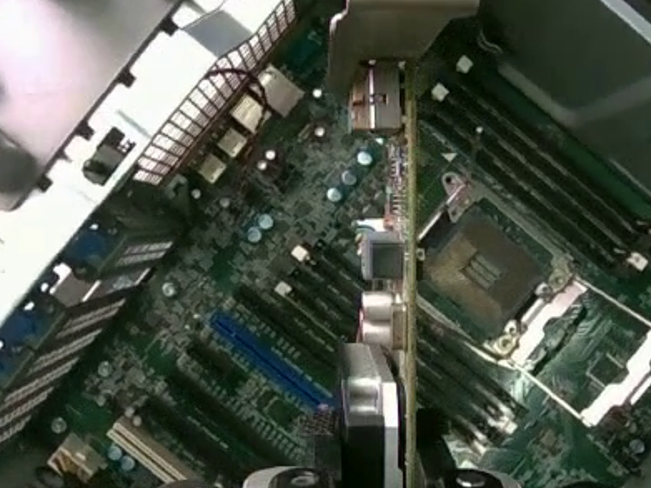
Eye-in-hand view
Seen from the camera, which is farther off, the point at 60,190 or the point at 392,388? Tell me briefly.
Looks like the point at 60,190.

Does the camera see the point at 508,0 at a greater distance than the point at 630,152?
No

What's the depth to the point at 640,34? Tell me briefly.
About 223 millimetres from the camera.

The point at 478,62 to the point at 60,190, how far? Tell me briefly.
Estimated: 241 millimetres.

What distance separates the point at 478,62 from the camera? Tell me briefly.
It's roughly 365 millimetres from the lens.

